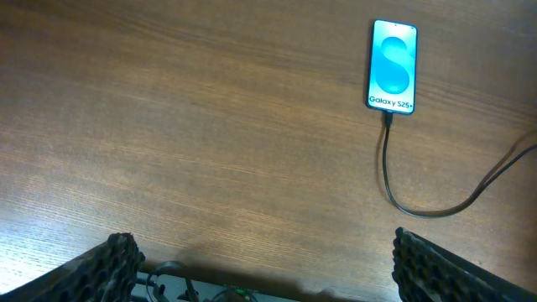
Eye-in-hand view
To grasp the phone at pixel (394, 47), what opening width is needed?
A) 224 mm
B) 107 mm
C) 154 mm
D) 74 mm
D)

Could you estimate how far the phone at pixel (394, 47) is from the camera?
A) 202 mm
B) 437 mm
B)

